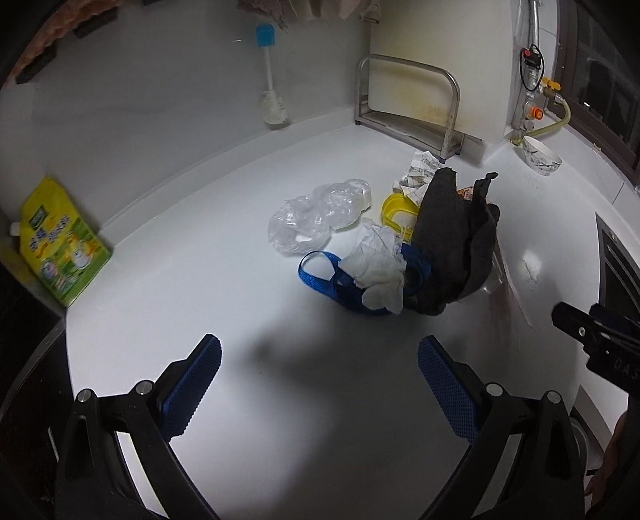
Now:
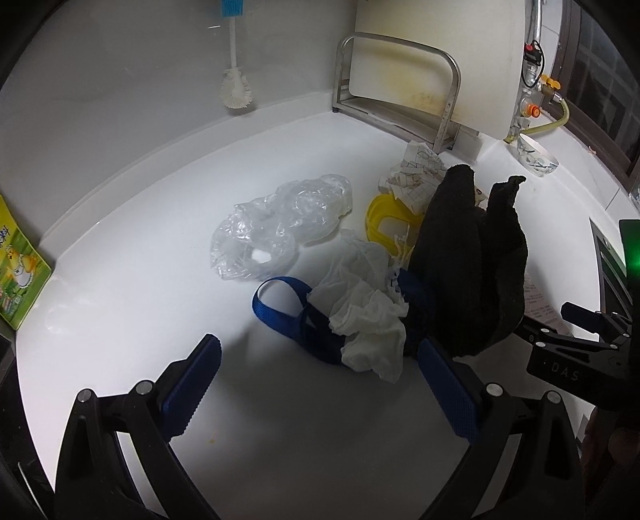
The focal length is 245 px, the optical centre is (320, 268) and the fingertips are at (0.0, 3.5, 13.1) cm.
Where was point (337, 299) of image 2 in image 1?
[359, 265]
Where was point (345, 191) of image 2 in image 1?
[365, 191]
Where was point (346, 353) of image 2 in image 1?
[364, 296]
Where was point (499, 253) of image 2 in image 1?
[473, 231]
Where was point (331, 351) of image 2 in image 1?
[355, 301]
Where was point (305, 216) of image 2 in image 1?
[336, 208]
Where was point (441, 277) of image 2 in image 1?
[432, 248]
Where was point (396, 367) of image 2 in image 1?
[398, 302]
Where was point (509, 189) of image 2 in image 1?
[485, 184]
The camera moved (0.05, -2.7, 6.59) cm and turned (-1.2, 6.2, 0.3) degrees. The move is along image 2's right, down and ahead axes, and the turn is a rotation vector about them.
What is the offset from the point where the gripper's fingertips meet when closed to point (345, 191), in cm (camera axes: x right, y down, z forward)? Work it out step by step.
In image 1: (365, 191)
Lens distortion: small
With the camera's turn undone = (365, 191) rotated by (1.2, -6.2, -0.3) degrees = (338, 186)
Shift in x = 338 - 345 = -7 px, too small to triangulate
Estimated depth ≈ 20.0 cm
Right of the camera ≈ 2.1 cm
Down from the camera ≈ -6.5 cm
From the fingertips = (right, down, depth) - fingertips = (2.1, -6.5, 20.0) - (0.0, 3.5, 13.1) = (2.1, -10.0, 6.9) cm
If I closed now, would that point be between the fingertips? no
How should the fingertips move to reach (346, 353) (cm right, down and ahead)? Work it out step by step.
In image 1: (364, 296)
Lens distortion: small
With the camera's turn undone = (364, 296) rotated by (1.2, -6.2, -0.3) degrees = (337, 290)
Shift in y = 290 - 353 = -63 px
Pixels from centre = 290 - 268 = 22 px
Depth = (focal length × move down - pixels from centre × move ahead) / shift = (245 × (-2.7) - 22 × 6.59) / (-63) = (-661.5 - 144.98) / (-63) = -806.48 / (-63) = 12.8 cm
Right of the camera ≈ 1.4 cm
Down from the camera ≈ 4.7 cm
From the fingertips = (right, down, depth) - fingertips = (1.4, 4.7, 12.8) - (0.0, 3.5, 13.1) = (1.4, 1.2, -0.3) cm
If I closed now, would that point be between the fingertips? maybe
